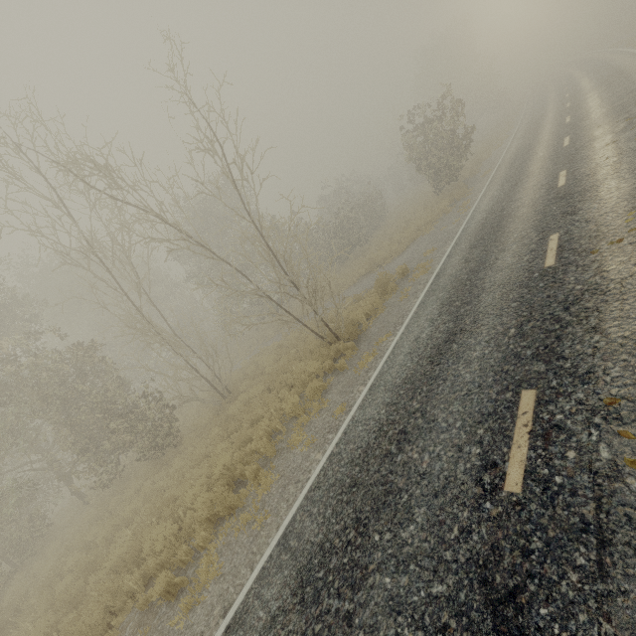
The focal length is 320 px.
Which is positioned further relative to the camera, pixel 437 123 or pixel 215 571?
pixel 437 123

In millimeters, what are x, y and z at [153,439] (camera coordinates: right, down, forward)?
(-7123, 5273, 13773)

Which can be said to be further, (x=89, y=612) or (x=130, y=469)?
(x=130, y=469)

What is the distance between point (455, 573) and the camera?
123 inches

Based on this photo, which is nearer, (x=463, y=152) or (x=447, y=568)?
(x=447, y=568)

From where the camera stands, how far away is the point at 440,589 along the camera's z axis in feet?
10.2

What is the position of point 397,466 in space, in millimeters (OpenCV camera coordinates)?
(1202, 2232, 4777)

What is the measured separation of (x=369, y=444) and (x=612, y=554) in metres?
3.47

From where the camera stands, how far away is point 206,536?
683cm

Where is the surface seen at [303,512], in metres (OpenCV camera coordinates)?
(-0.25, 3.31, 5.43)

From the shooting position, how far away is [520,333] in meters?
5.39

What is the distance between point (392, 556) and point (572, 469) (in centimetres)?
218

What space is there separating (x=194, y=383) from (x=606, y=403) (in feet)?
91.2

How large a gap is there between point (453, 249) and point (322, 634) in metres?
11.1

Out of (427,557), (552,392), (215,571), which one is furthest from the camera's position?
(215,571)

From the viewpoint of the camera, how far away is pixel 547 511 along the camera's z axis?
3066mm

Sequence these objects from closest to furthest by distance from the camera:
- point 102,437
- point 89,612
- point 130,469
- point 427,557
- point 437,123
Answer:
point 427,557 → point 89,612 → point 102,437 → point 130,469 → point 437,123

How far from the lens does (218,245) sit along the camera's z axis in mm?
24172

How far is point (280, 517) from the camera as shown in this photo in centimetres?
593

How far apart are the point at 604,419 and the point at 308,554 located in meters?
4.12

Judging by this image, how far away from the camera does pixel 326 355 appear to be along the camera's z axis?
10734 mm
